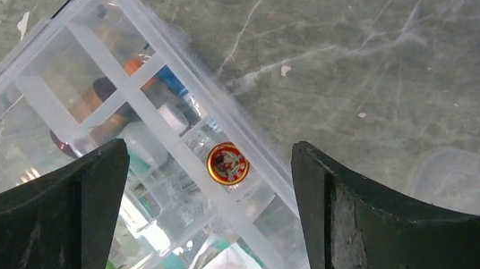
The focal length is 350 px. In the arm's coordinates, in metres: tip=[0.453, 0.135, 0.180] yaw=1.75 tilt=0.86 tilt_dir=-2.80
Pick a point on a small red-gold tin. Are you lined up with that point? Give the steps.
Small red-gold tin: at (227, 163)
Spot straight below the gripper: (232, 131)
Gap right in the image ≈ -0.006 m
Gap up in the image ≈ -0.020 m
Image right, in the arm's axes = (cos(yaw), sin(yaw)) = (cos(1.75), sin(1.75)) = (-0.178, 0.984)
Image up, in the arm's axes = (-sin(yaw), cos(yaw)) = (-0.984, -0.178)
Move = gap right · image right + gap up · image up = -0.006 · (-0.178, 0.984) + (-0.020) · (-0.984, -0.178) = (0.021, -0.002) m
Target = tip + move = (0.453, 0.135) + (0.021, -0.002) = (0.474, 0.133) m
Distance to move = √(0.021² + (-0.002)²) = 0.021 m
Lined up (within 0.02 m)? 0.021 ≥ 0.02, so no
